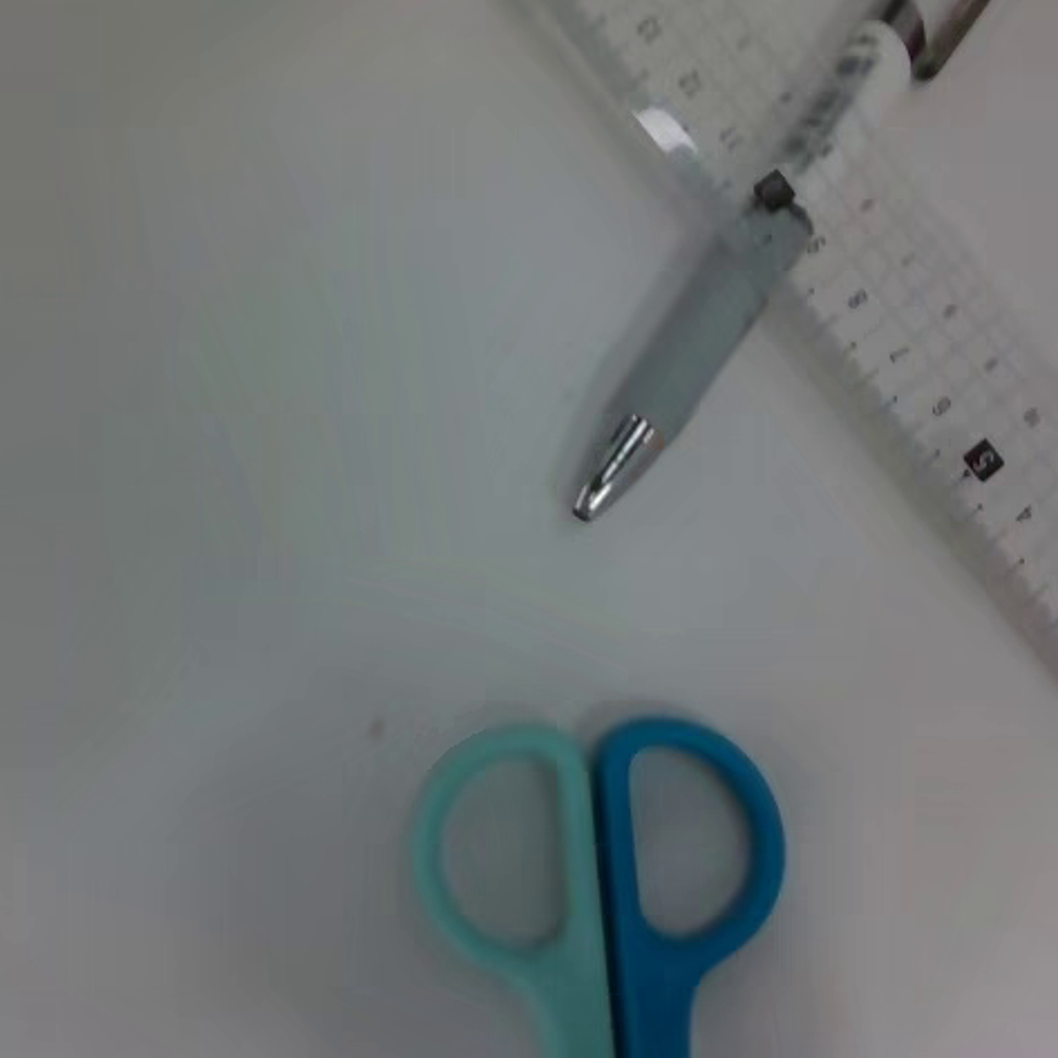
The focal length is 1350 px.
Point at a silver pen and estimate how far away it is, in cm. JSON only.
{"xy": [752, 253], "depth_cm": 20.3}
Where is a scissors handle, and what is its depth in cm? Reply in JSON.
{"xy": [658, 969], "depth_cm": 18.7}
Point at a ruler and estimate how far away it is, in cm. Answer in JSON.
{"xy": [737, 90], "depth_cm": 20.8}
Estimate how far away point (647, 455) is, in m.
0.199
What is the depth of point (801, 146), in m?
0.206
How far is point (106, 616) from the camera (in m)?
0.198
